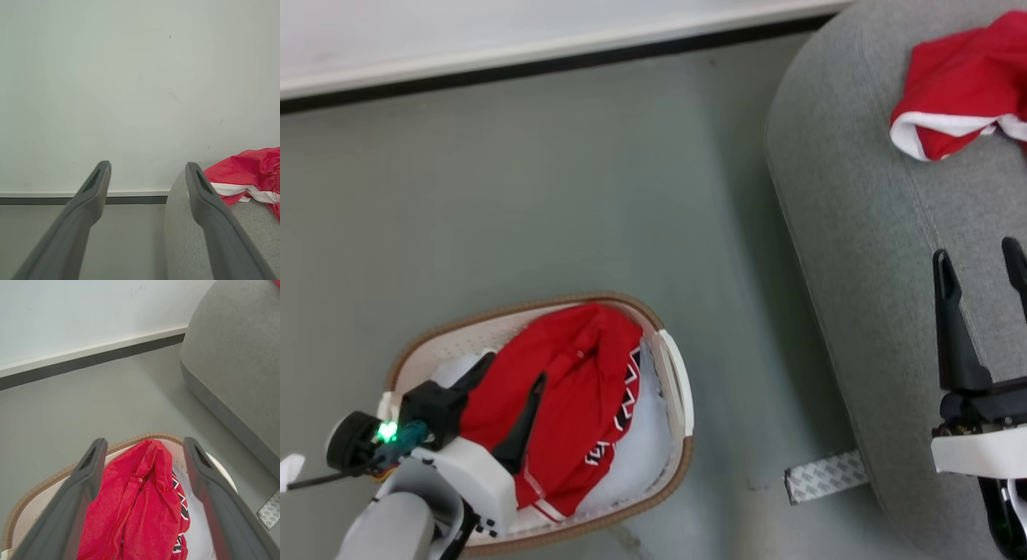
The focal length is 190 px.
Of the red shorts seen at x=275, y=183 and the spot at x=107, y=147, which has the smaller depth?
the red shorts seen at x=275, y=183
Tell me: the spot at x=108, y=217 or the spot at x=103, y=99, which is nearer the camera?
the spot at x=103, y=99
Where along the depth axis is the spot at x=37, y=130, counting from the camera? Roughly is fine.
65 cm
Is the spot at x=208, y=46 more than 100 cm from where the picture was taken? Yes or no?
no
